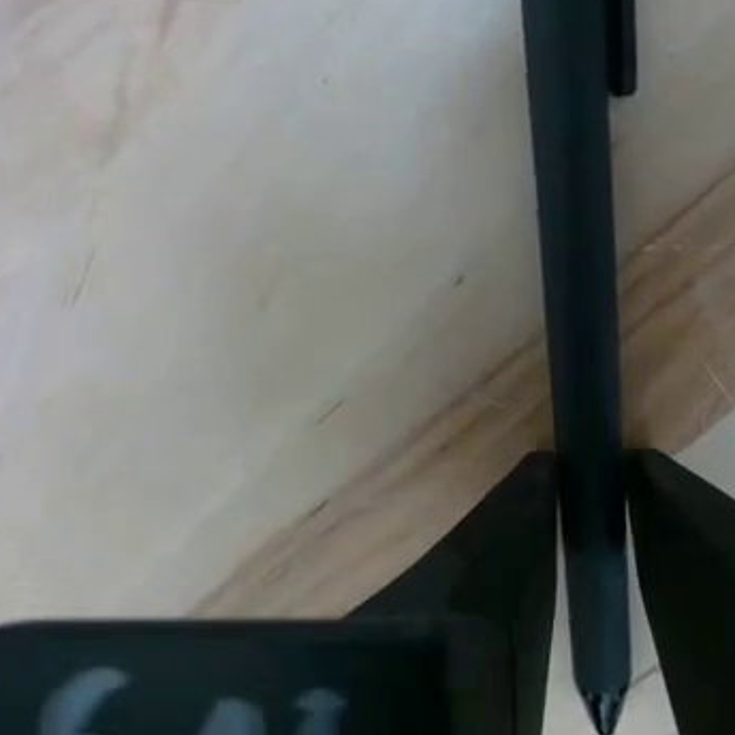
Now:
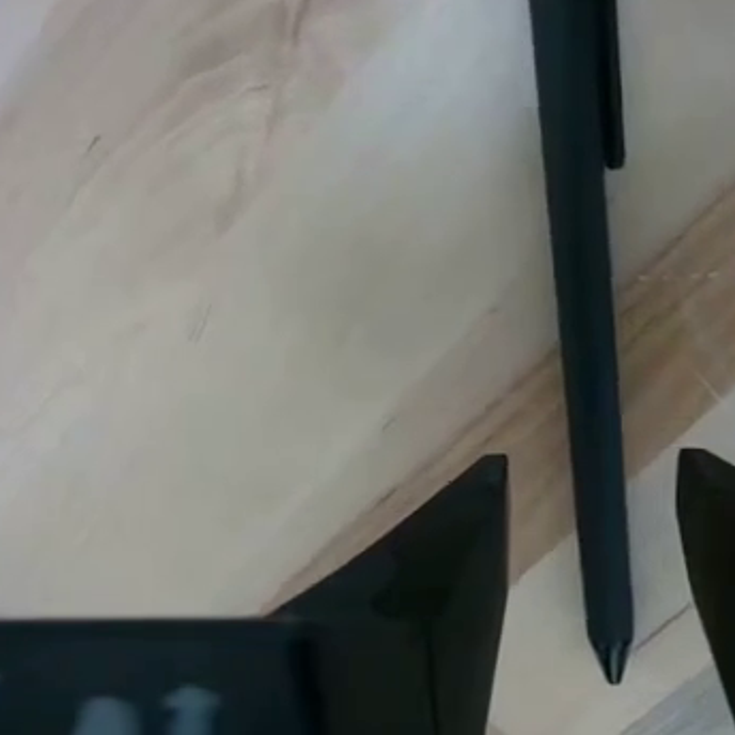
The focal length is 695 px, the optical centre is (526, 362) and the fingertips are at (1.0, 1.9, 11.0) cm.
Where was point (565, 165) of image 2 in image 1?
[559, 84]
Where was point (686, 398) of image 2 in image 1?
[696, 400]
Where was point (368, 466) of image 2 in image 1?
[294, 474]
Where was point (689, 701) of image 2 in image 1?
out of view
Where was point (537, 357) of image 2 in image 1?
[512, 344]
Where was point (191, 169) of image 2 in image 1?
[55, 78]
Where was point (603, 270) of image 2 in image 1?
[601, 232]
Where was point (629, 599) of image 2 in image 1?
[627, 647]
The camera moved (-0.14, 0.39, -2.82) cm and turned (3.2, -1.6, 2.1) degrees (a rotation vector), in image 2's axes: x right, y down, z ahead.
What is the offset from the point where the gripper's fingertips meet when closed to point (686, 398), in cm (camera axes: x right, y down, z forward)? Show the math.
Match in image 1: (696, 400)
Lens distortion: small
With the camera's turn undone = (696, 400) rotated by (-3.2, 1.6, -2.1) degrees = (720, 433)
Shift in y = 433 - 398 = 35 px
Pixels from centre = 433 - 362 = 71 px
Depth = (focal length * move down - pixels from centre * move ahead) / shift = (695 * 0.39 - 71 * (-2.82)) / 35 = (271.05 - (-200.22)) / 35 = 471.27 / 35 = 13.5 cm
Right of the camera = (x - centre x) * depth / focal length = (686 - 526) * 13.5 / 695 = 3.1 cm
Down from the camera = (y - centre y) * depth / focal length = (398 - 362) * 13.5 / 695 = 0.7 cm
Offset = (right, down, depth) - fingertips = (3.1, 0.7, 13.5) - (1.0, 1.9, 11.0) = (2.1, -1.2, 2.5) cm
If I closed now, would that point be between the fingertips? no
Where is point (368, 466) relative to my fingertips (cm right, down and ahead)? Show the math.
Match in image 1: (294, 474)
Lens distortion: small
With the camera's turn undone = (294, 474) rotated by (-3.2, 1.6, -2.1) degrees = (318, 521)
Shift in y = 521 - 466 = 55 px
Pixels from centre = 521 - 362 = 159 px
Depth = (focal length * move down - pixels from centre * move ahead) / shift = (695 * 0.39 - 159 * (-2.82)) / 55 = (271.05 - (-448.38)) / 55 = 719.43 / 55 = 13.1 cm
Right of the camera = (x - centre x) * depth / focal length = (368 - 526) * 13.1 / 695 = -3.0 cm
Down from the camera = (y - centre y) * depth / focal length = (466 - 362) * 13.1 / 695 = 2.0 cm
Offset = (right, down, depth) - fingertips = (-3.0, 2.0, 13.1) - (1.0, 1.9, 11.0) = (-4.0, 0.1, 2.1) cm
If I closed now, would that point be between the fingertips? no
